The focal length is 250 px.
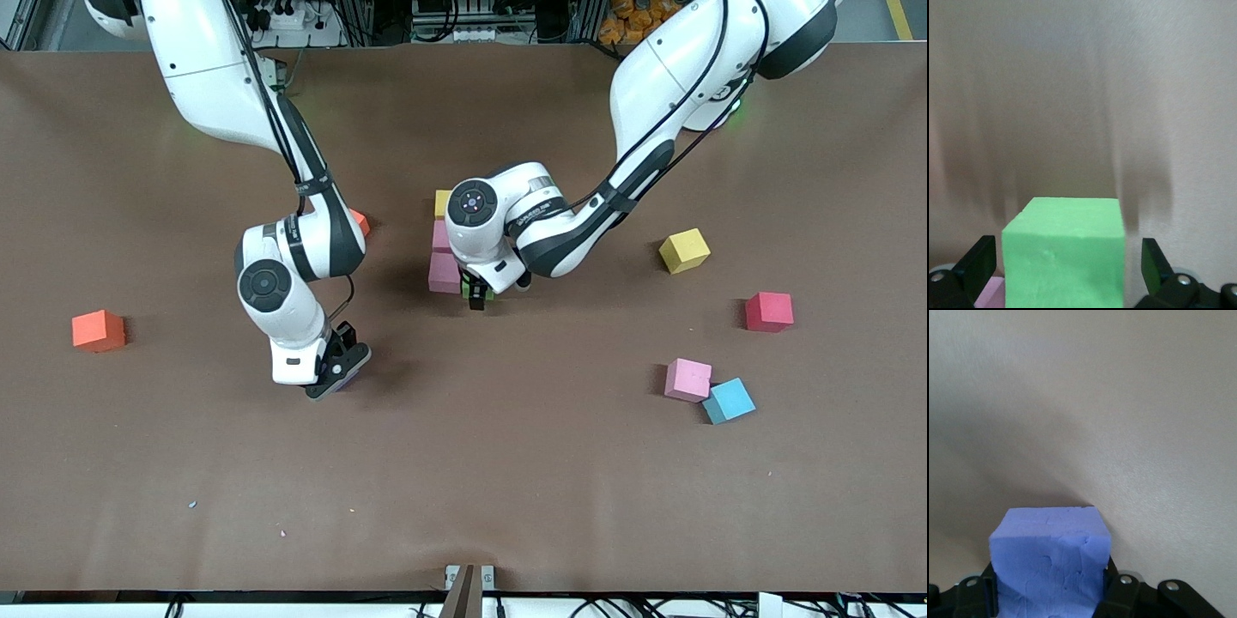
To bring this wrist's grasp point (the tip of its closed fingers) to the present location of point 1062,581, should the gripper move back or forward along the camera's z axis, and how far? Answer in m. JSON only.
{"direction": "back", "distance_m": 0.041}

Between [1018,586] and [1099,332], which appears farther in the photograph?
[1099,332]

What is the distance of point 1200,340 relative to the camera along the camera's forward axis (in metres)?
0.184

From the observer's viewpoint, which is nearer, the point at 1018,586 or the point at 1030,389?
the point at 1018,586

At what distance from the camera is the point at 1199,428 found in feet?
0.613

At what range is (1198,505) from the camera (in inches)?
7.43

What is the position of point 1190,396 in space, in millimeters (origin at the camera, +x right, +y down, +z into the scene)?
(79, -50, 185)

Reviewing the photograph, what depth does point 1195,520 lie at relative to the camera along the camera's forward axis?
189mm

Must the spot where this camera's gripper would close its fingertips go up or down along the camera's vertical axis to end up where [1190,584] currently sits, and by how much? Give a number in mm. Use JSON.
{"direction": "down", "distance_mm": 31}

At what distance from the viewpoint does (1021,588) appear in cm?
12.1

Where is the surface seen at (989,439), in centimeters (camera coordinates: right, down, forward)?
(-6.7, -1.8, 17.6)

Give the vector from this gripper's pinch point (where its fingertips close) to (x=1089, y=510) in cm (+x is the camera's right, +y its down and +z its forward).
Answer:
(2.3, -2.9, 0.6)

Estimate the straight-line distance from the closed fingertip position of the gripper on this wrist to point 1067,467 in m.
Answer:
0.061

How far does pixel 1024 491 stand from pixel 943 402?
0.087 m

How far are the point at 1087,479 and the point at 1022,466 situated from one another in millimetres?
48

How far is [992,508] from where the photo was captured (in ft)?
0.583

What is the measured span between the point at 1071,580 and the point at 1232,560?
0.138 metres

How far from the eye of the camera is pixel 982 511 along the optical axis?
0.177 meters

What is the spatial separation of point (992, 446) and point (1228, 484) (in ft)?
0.580

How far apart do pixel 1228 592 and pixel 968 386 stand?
0.247 metres

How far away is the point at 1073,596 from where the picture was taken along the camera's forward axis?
0.123 meters

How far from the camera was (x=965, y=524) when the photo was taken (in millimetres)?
177

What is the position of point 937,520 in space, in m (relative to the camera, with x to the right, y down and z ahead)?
(-0.107, 0.041, 0.175)

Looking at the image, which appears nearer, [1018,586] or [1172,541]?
[1018,586]

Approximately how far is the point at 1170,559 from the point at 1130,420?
0.109 m
